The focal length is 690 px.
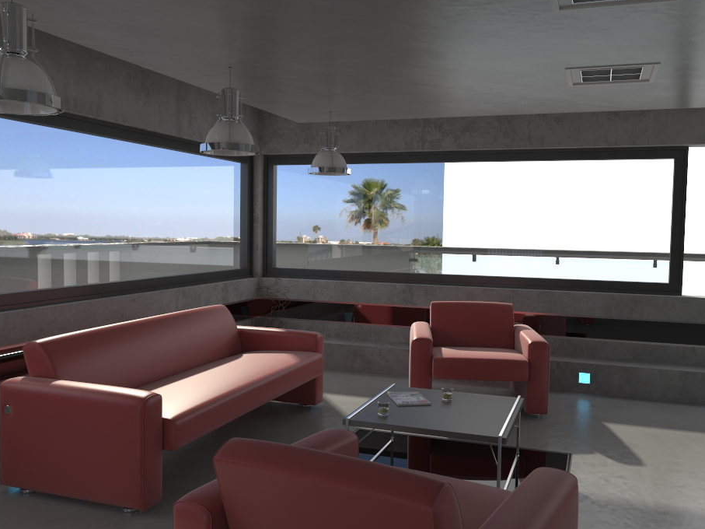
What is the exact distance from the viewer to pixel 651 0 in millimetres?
3109

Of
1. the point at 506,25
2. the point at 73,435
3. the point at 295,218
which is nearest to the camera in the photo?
the point at 506,25

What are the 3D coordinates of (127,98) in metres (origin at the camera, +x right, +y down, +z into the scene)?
(-1.95, -1.44, 5.99)

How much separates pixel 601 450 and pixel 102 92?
4816 mm

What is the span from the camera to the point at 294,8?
3308mm

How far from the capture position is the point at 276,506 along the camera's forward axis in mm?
2205

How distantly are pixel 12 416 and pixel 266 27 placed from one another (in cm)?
265

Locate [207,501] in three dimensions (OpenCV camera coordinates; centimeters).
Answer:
(-49, 81, 234)

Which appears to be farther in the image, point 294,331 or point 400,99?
point 294,331

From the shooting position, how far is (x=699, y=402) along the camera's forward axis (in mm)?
6469

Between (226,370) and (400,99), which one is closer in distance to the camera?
(226,370)

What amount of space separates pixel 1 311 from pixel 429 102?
3638mm

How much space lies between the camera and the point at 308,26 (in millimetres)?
3600

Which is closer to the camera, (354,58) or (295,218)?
(354,58)

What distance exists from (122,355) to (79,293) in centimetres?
120

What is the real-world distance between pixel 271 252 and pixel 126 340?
3774 millimetres

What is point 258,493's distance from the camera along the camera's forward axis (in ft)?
7.30

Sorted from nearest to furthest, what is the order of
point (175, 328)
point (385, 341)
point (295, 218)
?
point (175, 328) < point (385, 341) < point (295, 218)

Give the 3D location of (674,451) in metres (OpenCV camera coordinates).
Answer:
(2.36, 1.37, 5.04)

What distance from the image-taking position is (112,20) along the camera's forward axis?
3550 mm

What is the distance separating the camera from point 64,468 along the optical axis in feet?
12.8

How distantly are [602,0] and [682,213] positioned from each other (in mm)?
4414

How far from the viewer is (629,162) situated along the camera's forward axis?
711 centimetres
